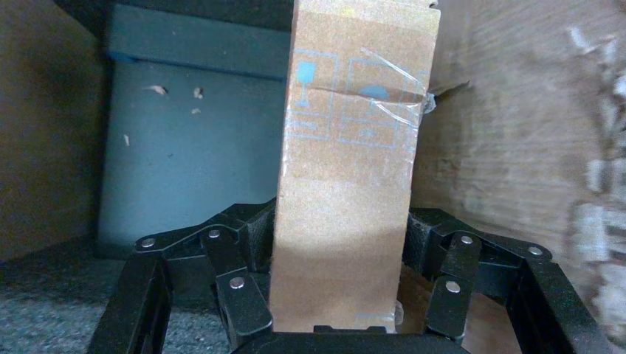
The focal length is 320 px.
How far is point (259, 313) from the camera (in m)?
0.076
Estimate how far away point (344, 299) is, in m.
0.123
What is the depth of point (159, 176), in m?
0.287
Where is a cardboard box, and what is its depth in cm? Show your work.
Position in the image: (364, 40)
Endpoints: (282, 159), (411, 171)
Size in the image = sqrt((411 - 282)**2 + (171 - 159)**2) = 130 px
Real size ~ 4.9 cm
Depth = focal length * real size / size in the image = 320 * 4.9 / 130 = 12.1 cm
